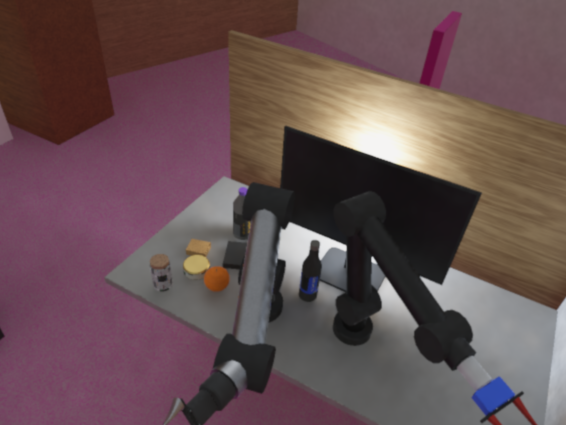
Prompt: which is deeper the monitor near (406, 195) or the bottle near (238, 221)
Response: The bottle

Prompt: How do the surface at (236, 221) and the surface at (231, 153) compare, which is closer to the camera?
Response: The surface at (236, 221)

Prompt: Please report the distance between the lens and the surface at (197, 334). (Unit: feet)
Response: Approximately 7.6 ft

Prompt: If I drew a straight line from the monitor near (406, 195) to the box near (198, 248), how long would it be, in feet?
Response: Approximately 2.4 ft

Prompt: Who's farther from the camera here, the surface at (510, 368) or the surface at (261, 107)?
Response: The surface at (261, 107)

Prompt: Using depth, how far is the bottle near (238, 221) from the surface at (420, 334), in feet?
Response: Approximately 2.5 ft

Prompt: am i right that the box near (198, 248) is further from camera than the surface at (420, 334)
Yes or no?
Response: Yes

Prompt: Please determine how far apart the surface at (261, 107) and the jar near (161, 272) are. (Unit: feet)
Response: Approximately 2.3 ft

